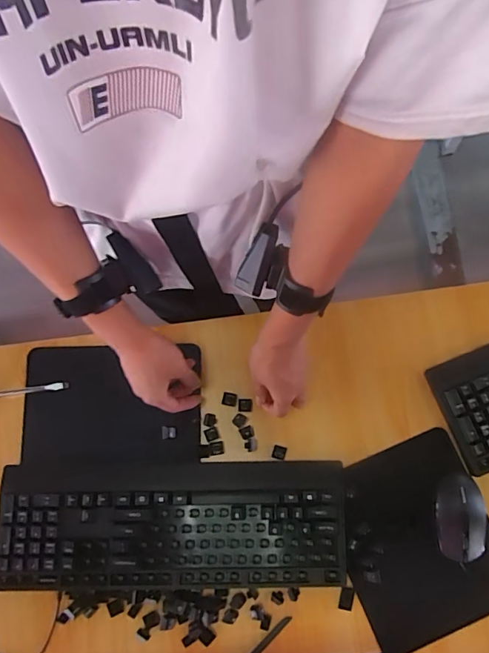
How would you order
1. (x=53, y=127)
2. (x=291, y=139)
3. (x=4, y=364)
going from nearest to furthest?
(x=53, y=127)
(x=291, y=139)
(x=4, y=364)

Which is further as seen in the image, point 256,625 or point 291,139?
point 256,625

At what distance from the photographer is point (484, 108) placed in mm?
282

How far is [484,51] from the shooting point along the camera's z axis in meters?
0.256

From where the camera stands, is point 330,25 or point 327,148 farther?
point 327,148

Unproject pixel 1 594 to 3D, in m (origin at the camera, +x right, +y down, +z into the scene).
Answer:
(-0.298, 0.335, 0.558)

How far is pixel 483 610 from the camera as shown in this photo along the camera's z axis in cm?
49.9

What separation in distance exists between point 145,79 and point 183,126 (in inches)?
1.19

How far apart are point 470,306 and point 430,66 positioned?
16.44 inches

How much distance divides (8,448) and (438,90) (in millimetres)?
625

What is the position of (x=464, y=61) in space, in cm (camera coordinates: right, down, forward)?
(12.7, -14.9, 26.3)

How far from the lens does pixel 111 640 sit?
540 mm

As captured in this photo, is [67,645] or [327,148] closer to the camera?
[327,148]

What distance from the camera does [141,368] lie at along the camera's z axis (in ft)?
1.679

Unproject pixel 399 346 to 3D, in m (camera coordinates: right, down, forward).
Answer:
(0.216, 0.030, 0.603)

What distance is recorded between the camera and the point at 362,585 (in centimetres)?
51.8

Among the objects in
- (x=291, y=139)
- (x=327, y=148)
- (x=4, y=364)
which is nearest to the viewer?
(x=291, y=139)

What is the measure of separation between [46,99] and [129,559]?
0.498 m

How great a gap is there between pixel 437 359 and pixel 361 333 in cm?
10.8

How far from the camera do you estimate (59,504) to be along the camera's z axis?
0.572 m

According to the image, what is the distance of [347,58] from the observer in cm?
25.3

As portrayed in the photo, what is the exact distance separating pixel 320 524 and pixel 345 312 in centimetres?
28.4

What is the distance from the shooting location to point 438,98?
0.934ft
